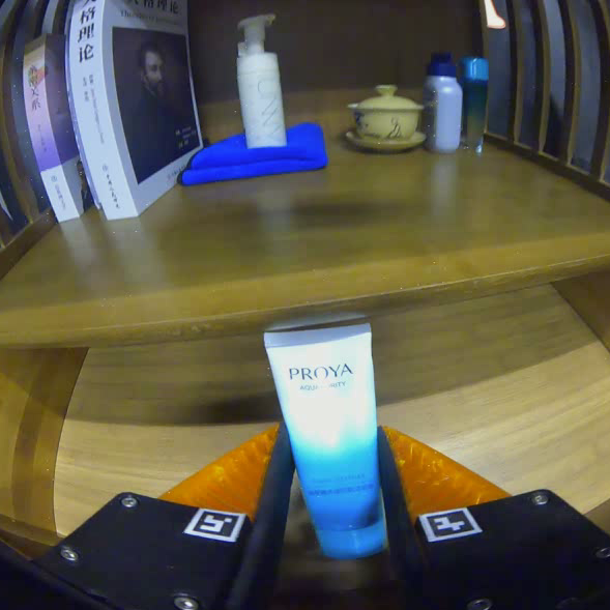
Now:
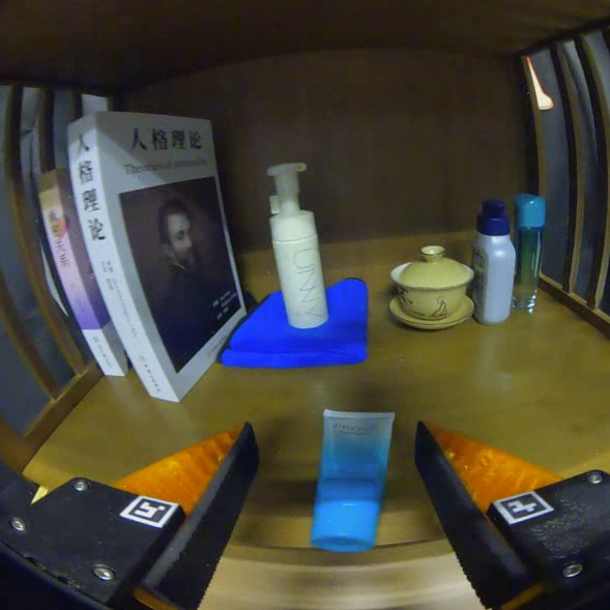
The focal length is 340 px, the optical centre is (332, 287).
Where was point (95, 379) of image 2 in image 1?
[48, 227]
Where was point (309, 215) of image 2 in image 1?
[272, 55]
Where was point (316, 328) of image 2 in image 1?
[276, 147]
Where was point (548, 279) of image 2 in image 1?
[493, 134]
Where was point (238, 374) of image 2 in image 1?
[198, 190]
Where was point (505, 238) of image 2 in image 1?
[453, 79]
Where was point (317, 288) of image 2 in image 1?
[278, 114]
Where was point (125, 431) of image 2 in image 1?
[80, 249]
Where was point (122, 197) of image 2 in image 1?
[115, 29]
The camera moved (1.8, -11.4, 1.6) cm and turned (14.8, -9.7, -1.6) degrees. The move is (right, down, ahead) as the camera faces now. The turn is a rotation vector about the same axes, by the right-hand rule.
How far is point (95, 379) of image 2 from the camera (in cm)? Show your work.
Match in image 1: (48, 227)
Lens distortion: too large to triangulate
Depth ≈ 27.5 cm
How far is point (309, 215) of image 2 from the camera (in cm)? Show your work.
Match in image 1: (272, 55)
Lens distortion: too large to triangulate
Depth ≈ 30.8 cm
